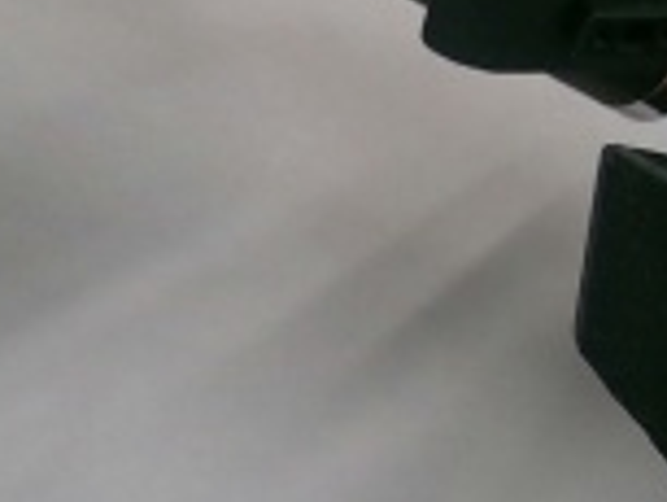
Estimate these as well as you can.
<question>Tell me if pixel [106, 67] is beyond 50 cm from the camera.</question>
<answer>no</answer>
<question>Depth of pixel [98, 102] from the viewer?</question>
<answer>21.8 cm</answer>
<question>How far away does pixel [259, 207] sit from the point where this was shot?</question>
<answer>23.4 cm</answer>
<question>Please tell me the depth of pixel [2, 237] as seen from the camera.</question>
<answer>18.7 cm</answer>
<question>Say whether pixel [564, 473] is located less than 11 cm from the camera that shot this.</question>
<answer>no</answer>
